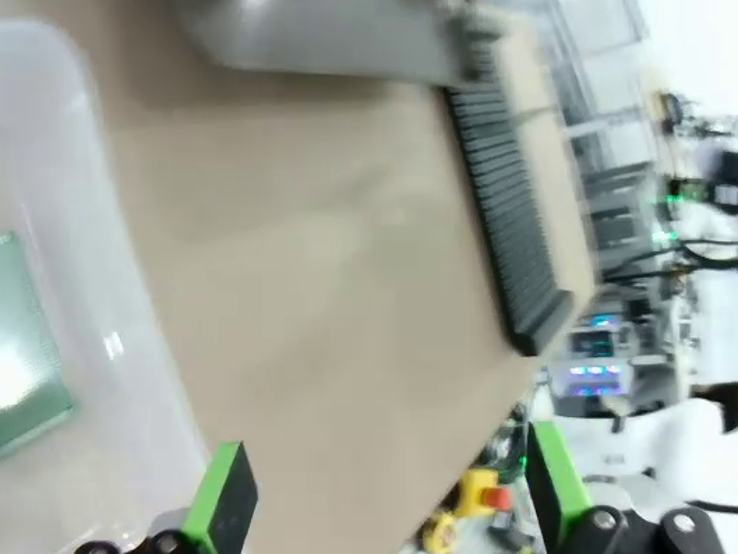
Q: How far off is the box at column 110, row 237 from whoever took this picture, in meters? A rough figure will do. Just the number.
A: 0.2
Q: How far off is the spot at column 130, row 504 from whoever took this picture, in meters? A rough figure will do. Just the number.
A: 0.3
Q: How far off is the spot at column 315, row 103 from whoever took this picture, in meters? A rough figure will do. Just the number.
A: 0.5
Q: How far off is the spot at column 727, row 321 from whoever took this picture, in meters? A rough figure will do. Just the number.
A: 2.2
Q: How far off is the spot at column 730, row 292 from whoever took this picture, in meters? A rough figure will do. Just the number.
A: 2.2
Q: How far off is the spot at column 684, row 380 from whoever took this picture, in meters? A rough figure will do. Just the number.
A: 2.3
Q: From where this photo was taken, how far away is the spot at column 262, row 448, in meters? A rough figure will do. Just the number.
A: 0.4
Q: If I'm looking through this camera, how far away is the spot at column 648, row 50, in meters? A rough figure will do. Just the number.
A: 2.9
